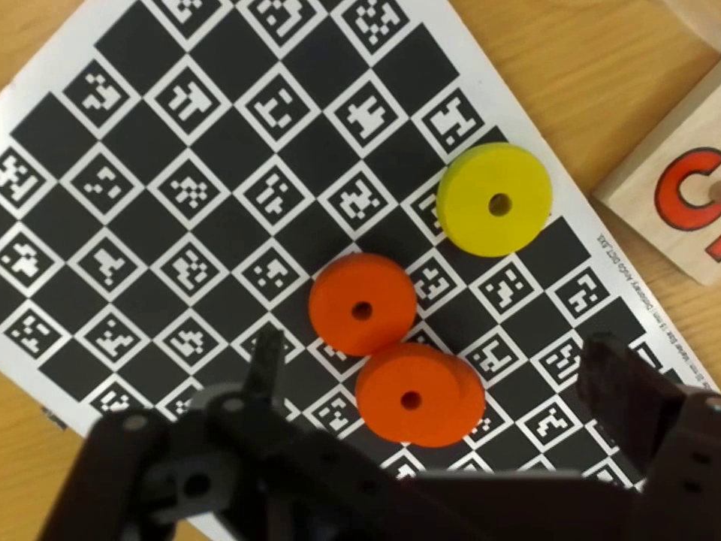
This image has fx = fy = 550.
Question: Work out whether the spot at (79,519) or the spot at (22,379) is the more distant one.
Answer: The spot at (22,379).

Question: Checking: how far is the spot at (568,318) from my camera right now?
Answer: 20.8 centimetres.

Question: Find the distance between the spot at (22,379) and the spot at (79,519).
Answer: 14.4 centimetres.

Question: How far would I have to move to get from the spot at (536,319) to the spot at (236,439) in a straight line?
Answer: 13.7 centimetres.

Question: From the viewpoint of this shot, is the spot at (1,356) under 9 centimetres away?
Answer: No.

